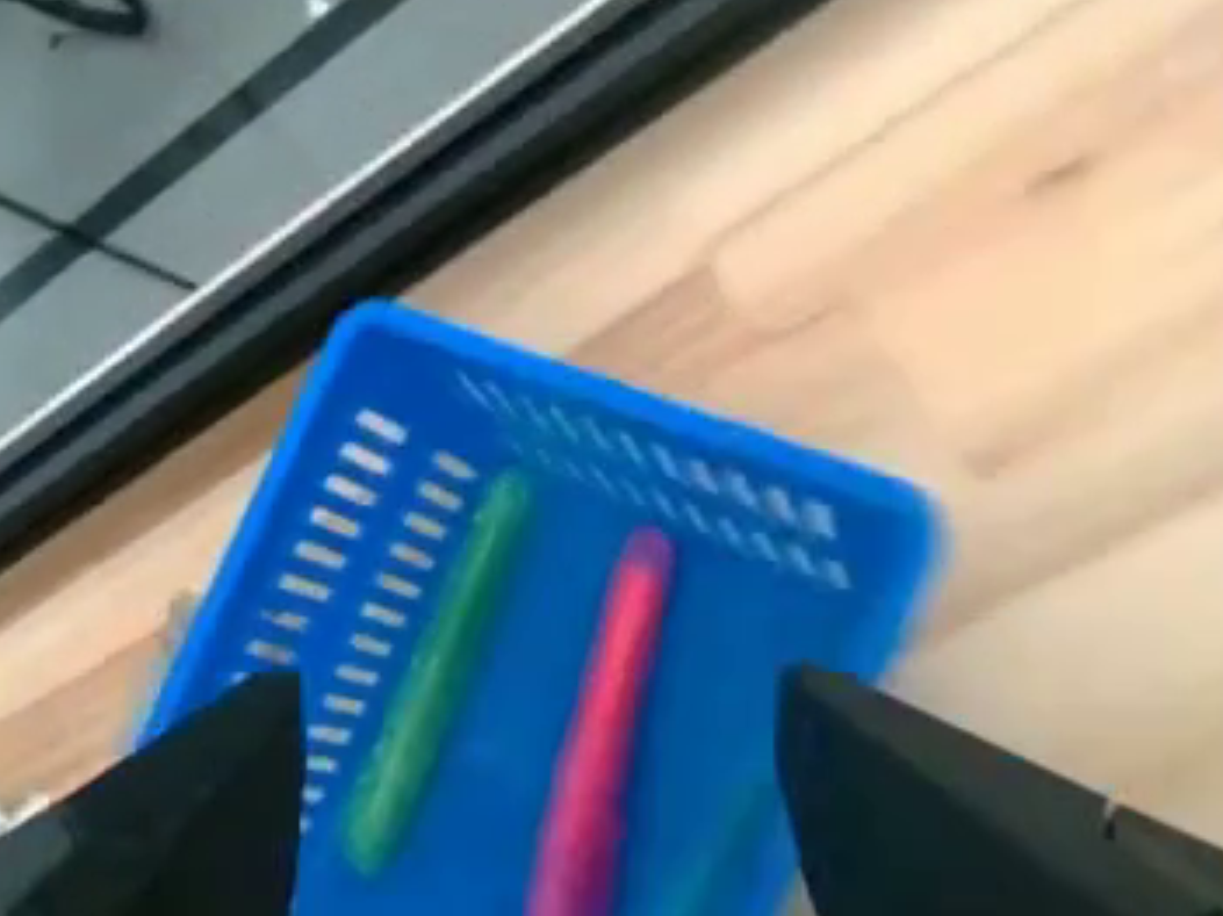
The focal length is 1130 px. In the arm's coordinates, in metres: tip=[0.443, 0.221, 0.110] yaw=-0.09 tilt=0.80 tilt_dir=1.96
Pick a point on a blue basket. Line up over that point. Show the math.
Blue basket: at (855, 538)
Where the gripper would land: (776, 822)
Error right in the picture ~ 0.024 m
Error up in the picture ~ 0.039 m
Picture right, in the arm's axes = (cos(yaw), sin(yaw)) = (cos(-0.09), sin(-0.09)) = (0.996, -0.090)
Picture up, in the arm's axes = (-sin(yaw), cos(yaw)) = (0.090, 0.996)
Move = error right * picture right + error up * picture up = 0.024 * (0.996, -0.090) + 0.039 * (0.090, 0.996) = (0.027, 0.037) m
Target = tip + move = (0.443, 0.221) + (0.027, 0.037) = (0.470, 0.258) m
Length of the move = sqrt(0.027**2 + 0.037**2) = 0.046 m
Lined up before the move (within 0.02 m)? 0.046 >= 0.02, so no
